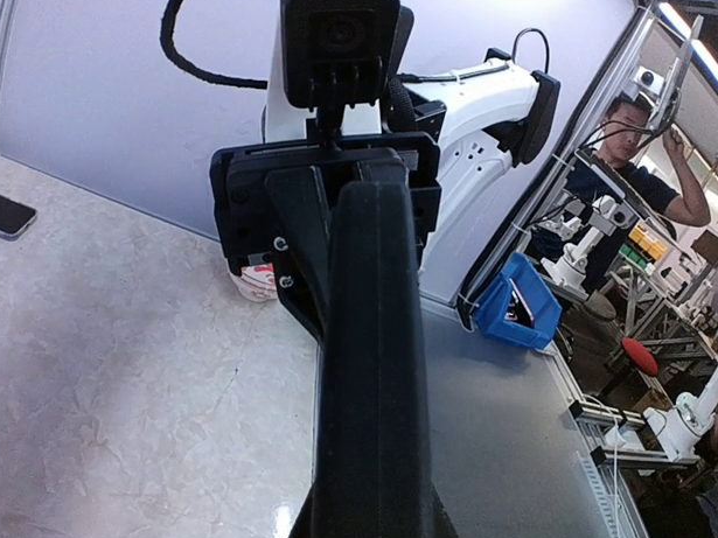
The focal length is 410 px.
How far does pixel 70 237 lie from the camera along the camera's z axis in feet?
1.543

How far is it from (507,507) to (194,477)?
374 millimetres

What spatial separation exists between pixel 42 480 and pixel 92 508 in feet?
0.163

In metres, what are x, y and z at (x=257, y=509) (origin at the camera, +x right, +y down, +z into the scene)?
(-0.092, 0.217, 0.322)

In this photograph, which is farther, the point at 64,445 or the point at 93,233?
the point at 93,233

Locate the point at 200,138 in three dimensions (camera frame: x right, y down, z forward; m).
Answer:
(-0.260, -0.214, 0.621)

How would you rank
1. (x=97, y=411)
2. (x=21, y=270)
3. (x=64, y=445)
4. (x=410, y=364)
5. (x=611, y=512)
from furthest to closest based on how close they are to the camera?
(x=611, y=512)
(x=21, y=270)
(x=97, y=411)
(x=64, y=445)
(x=410, y=364)

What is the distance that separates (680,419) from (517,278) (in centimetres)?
51.8

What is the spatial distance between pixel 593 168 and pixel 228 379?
62.7 cm

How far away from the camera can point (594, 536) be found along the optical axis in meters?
0.440

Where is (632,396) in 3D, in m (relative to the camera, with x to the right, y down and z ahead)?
(2.084, 0.969, 2.572)

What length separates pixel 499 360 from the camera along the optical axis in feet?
2.372

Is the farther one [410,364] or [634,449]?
[634,449]

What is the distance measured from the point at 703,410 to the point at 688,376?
9.486 feet

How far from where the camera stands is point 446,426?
0.521 meters

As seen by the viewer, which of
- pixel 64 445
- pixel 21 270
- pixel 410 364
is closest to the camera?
pixel 410 364

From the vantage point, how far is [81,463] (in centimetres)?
27.0

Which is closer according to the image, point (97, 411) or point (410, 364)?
point (410, 364)

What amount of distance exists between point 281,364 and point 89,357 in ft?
0.748

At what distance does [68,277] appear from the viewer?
1.380 ft

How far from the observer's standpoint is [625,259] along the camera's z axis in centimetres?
320.3

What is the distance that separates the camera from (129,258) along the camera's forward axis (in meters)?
0.502

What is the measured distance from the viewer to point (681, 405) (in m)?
0.685
